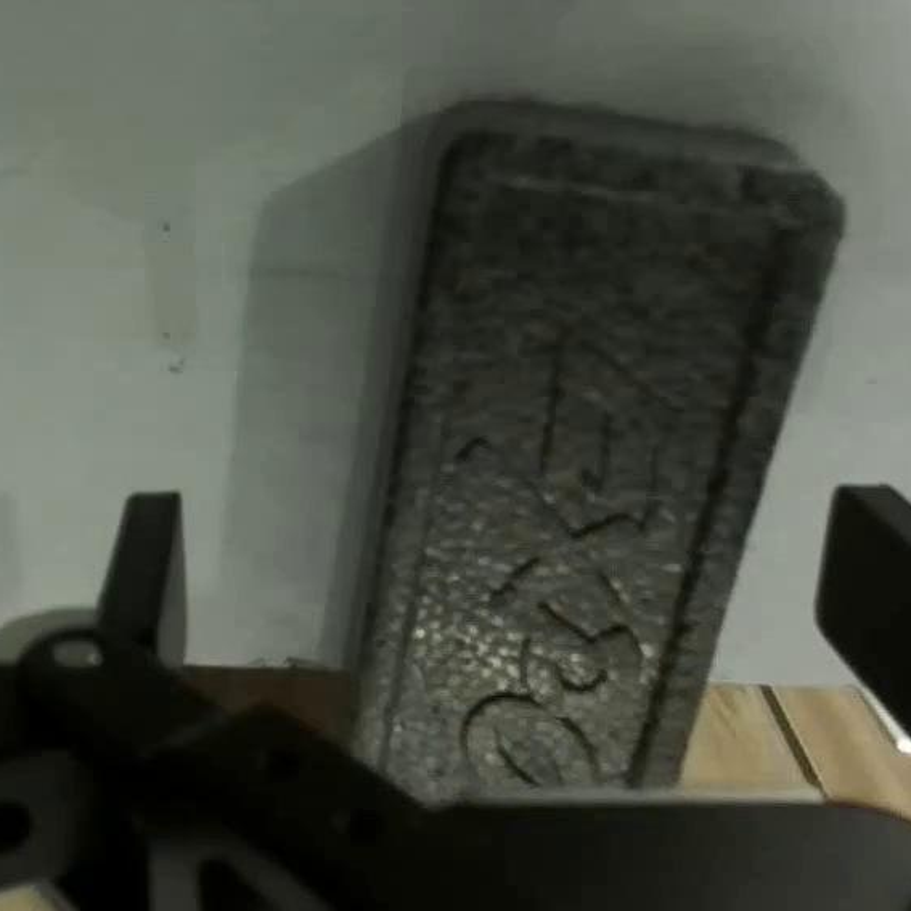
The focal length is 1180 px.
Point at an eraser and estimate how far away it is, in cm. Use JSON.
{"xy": [606, 360], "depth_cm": 16.3}
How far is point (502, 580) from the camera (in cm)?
17.7
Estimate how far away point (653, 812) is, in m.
0.096
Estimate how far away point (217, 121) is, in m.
0.185
